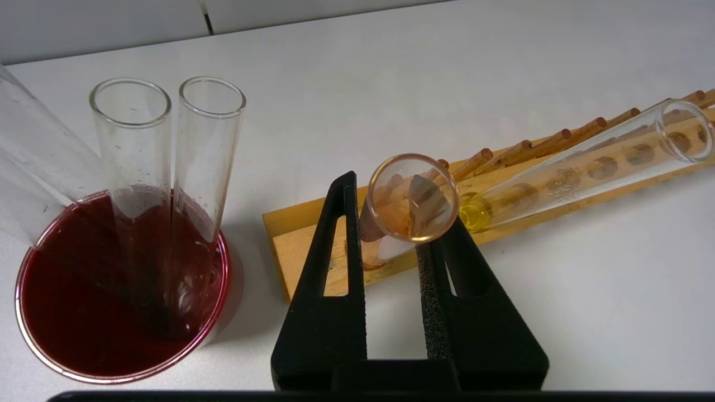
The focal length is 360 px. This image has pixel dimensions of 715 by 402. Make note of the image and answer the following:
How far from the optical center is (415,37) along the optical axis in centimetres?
32.2

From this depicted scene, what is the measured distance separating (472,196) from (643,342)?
21.7 centimetres

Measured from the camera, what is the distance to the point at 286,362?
0.226 feet

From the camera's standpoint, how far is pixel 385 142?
288 millimetres

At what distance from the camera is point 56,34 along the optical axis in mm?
249

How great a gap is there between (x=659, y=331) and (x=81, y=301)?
39.3cm

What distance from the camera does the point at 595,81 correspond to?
0.342m

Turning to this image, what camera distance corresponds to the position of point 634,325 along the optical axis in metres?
0.280

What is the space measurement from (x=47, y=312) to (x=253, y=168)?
14.4cm

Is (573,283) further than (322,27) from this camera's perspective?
No

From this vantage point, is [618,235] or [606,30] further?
[606,30]

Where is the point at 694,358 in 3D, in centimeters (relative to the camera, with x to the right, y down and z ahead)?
(26.6, 12.5, 28.0)

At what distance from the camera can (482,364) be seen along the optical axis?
0.066 meters

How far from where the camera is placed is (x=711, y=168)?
13.17 inches

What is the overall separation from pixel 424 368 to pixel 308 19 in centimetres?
31.5

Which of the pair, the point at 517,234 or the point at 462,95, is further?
the point at 462,95

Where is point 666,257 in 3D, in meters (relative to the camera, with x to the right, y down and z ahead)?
(0.264, 0.050, 0.301)

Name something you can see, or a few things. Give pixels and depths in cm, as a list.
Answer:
- yellow tube (558, 179): 19.7 cm
